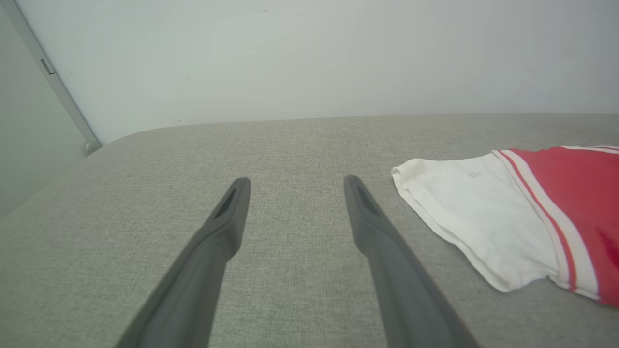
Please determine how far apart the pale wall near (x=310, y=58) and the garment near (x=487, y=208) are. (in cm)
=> 44.4
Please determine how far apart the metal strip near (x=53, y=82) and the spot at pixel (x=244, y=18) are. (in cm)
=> 52.2
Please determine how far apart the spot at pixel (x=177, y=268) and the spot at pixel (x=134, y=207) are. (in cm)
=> 22.7
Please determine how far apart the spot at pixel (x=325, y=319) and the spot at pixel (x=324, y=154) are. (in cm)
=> 18.2
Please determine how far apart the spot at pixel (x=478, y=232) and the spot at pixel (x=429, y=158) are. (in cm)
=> 10.8
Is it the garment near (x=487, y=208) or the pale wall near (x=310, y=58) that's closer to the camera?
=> garment
